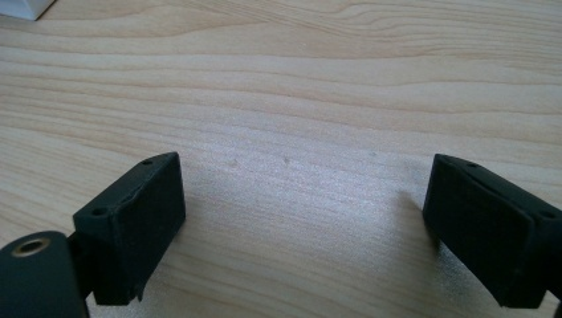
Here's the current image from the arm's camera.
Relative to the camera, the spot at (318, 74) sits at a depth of 13 centimeters.
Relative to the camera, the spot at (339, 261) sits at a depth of 9 centimeters.
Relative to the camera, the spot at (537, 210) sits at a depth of 6 centimeters.
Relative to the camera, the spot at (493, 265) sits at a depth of 7 centimeters.
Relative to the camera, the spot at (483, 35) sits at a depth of 14 centimeters.
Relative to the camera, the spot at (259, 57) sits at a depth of 13 centimeters.
